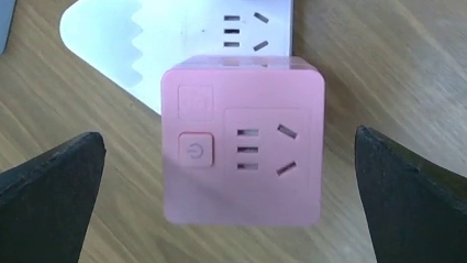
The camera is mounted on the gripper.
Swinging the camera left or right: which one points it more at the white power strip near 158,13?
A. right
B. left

B. left

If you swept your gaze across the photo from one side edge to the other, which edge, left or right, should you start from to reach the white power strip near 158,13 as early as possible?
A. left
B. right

A. left

